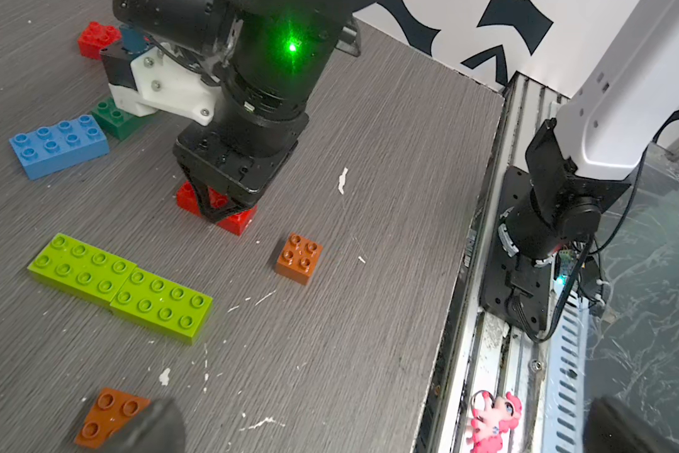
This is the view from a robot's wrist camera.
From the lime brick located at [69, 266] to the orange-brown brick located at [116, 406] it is one hundred four millimetres.
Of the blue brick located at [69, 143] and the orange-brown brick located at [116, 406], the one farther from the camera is the blue brick.
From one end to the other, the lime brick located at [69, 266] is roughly sixty-two millimetres.
